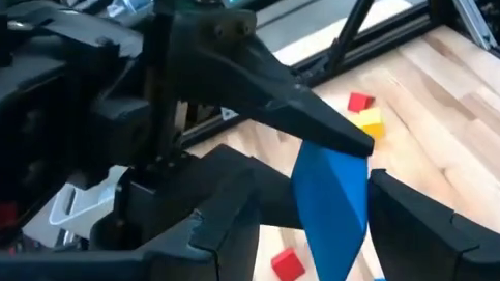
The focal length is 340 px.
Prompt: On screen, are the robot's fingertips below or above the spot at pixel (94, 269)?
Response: above

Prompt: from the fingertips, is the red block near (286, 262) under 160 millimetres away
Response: no

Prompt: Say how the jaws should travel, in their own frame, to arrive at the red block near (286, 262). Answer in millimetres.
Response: 8 millimetres to the left; 237 millimetres down; 224 millimetres forward

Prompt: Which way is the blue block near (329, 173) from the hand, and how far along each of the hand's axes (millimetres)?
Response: 6 millimetres to the right, 1 millimetre up, 5 millimetres forward

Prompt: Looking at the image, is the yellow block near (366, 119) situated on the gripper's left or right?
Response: right

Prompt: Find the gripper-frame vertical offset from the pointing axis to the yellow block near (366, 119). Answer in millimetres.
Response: 103 millimetres down

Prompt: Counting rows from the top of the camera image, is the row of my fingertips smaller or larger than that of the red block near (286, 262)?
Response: smaller

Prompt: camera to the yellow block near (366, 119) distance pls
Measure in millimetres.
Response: 481 millimetres

